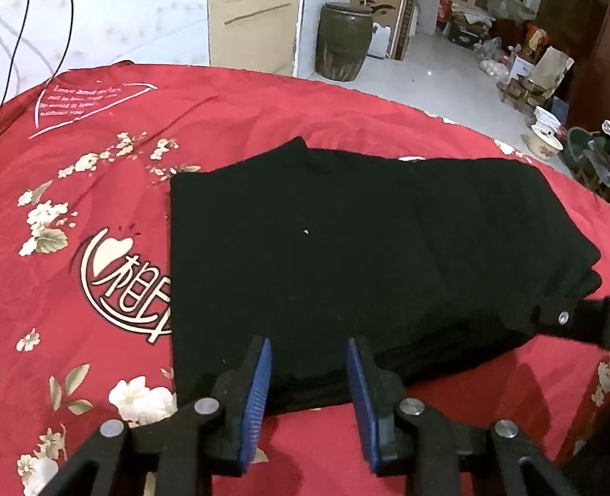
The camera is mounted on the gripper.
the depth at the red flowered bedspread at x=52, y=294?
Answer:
It's roughly 7.5in from the lens.
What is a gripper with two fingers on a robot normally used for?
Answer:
It is used for grasping and moving objects.
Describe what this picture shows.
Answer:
A folded black garment lies on a red floral cloth in front of black gripper fingers with blue pads, with a cluttered room in the background.
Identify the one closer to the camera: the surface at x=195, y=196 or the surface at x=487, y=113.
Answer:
The surface at x=195, y=196 is nearer the lens.
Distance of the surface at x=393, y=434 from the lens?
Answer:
The surface at x=393, y=434 sits about 2.6in away.
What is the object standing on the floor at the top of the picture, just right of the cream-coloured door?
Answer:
A large dark pot or jar
